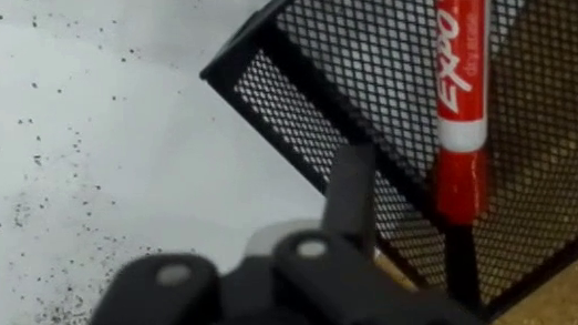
(1) Who's farther from the camera here, point (492, 22) or point (4, 223)? Use a full sentence.
Solution: When point (492, 22) and point (4, 223) are compared by camera distance, the farther is point (4, 223).
(2) Give me the range from the camera to point (179, 44). (Unit: cm) Use a full sentence.
Solution: The photo places point (179, 44) at a depth of 28.1 centimetres.
(3) Is point (40, 102) nearer than 50 centimetres to the camera or not? Write 1 for yes and 0 for no.
Solution: 1
(4) depth of point (17, 276)
(Unit: cm) Use a full sentence.
Solution: The distance from the camera to point (17, 276) is 33.3 centimetres.
